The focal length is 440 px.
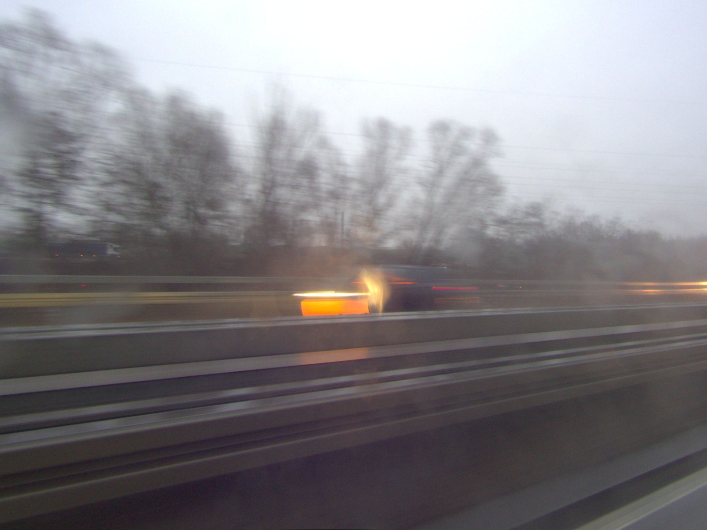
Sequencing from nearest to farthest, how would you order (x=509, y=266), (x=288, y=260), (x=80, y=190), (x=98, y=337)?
(x=98, y=337) < (x=288, y=260) < (x=80, y=190) < (x=509, y=266)

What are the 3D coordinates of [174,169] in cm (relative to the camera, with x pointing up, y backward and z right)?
(381, -1773, -745)

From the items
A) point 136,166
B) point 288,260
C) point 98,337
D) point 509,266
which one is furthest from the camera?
point 509,266

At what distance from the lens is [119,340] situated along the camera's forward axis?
10.9 m

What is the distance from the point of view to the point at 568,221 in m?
28.0

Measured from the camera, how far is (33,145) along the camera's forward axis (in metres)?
22.5

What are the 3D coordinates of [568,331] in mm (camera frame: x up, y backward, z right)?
(-680, -4785, 2291)

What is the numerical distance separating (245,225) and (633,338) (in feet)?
52.1

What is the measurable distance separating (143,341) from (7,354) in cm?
290

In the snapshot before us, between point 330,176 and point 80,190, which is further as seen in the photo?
point 330,176

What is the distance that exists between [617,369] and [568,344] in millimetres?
693

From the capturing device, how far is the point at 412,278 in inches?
439

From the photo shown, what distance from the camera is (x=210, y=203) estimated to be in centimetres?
1834

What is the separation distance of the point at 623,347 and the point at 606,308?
0.45m

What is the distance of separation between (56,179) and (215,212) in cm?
1091

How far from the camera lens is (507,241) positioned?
25.6m

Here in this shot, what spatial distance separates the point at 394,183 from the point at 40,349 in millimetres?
27003

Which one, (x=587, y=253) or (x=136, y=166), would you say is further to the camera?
(x=587, y=253)

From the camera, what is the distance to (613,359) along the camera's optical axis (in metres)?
4.37

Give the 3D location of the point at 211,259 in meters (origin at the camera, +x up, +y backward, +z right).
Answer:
(0.22, -16.28, -5.42)

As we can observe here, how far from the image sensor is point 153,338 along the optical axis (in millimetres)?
11327

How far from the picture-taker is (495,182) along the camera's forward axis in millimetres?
36273

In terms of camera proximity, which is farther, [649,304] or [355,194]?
[355,194]
